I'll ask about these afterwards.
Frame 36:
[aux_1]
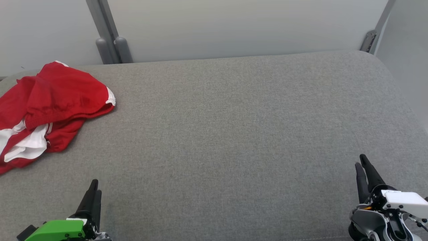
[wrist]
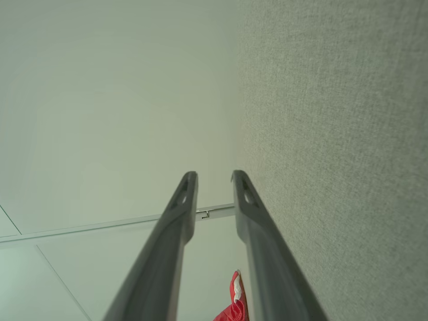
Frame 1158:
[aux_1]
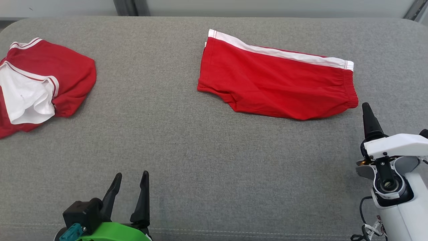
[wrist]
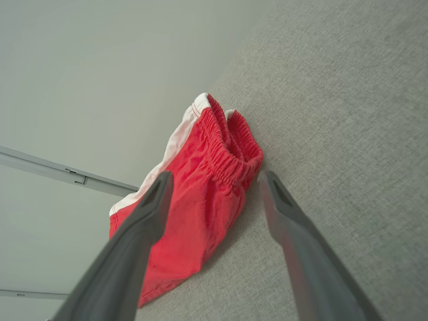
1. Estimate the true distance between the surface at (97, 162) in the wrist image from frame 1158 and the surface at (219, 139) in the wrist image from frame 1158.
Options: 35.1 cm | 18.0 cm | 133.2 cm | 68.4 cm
68.4 cm
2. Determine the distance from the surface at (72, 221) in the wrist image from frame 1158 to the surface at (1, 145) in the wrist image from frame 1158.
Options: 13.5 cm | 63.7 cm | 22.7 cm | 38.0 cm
38.0 cm
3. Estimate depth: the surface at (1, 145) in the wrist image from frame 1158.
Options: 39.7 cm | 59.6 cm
59.6 cm
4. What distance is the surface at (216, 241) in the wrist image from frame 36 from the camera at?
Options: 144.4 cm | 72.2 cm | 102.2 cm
102.2 cm
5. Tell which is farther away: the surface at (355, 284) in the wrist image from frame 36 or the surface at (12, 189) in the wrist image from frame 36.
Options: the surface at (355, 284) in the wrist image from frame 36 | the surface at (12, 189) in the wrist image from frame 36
the surface at (12, 189) in the wrist image from frame 36
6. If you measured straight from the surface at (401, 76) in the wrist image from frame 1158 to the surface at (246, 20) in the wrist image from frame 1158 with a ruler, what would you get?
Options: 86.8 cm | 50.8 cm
50.8 cm
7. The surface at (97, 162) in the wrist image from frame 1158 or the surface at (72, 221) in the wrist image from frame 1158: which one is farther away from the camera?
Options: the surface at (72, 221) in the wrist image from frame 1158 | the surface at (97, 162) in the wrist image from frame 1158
the surface at (72, 221) in the wrist image from frame 1158
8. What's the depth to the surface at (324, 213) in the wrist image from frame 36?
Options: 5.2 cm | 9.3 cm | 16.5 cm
16.5 cm
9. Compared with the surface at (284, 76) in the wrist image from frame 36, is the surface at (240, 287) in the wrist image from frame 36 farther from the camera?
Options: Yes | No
Yes
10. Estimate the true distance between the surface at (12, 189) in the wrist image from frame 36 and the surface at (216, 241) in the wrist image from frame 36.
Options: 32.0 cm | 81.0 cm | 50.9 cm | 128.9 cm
81.0 cm
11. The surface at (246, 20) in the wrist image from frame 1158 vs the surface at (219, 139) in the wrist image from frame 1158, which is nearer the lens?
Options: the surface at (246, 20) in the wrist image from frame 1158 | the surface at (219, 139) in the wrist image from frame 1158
the surface at (219, 139) in the wrist image from frame 1158
